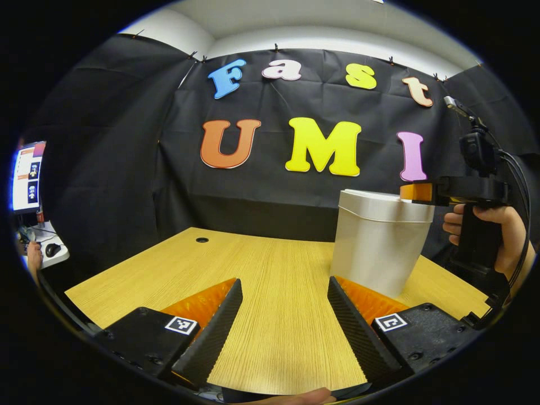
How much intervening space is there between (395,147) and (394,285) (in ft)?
2.55

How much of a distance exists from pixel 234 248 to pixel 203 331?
1.883 feet

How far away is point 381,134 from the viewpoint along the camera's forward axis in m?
0.74

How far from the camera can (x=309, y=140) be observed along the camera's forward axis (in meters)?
0.77

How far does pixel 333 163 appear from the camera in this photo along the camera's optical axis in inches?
30.22

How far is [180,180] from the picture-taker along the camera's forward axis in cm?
82.9

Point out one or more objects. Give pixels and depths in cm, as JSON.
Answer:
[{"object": "bin", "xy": [381, 247], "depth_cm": 27.5}, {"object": "bench", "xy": [265, 270], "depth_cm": 48.1}]

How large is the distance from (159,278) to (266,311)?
11.07 inches

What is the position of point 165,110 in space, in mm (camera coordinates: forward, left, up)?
(785, 619, 604)

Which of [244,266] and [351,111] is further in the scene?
[351,111]

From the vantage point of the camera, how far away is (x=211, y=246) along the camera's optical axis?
62.2 cm

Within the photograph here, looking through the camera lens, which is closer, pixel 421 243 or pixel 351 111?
pixel 421 243

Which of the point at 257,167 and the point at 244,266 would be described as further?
the point at 257,167

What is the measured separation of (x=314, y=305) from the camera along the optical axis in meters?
0.32

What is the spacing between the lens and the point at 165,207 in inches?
34.19

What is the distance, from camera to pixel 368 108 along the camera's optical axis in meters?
0.74

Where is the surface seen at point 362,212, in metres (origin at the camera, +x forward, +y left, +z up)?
(0.290, -0.164, -0.019)

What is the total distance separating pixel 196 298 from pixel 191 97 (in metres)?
1.11
